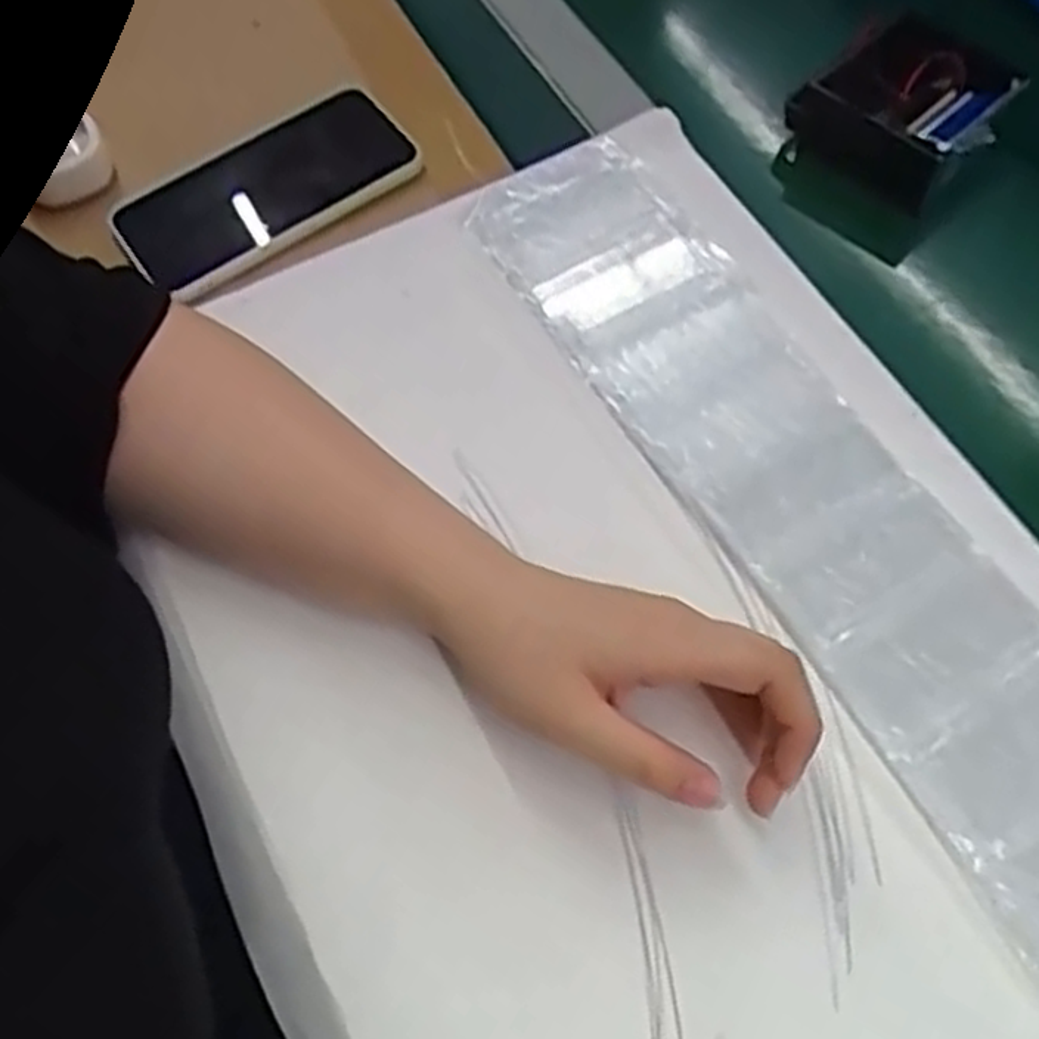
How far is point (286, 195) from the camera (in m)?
0.57
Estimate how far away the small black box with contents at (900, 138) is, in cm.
57.5
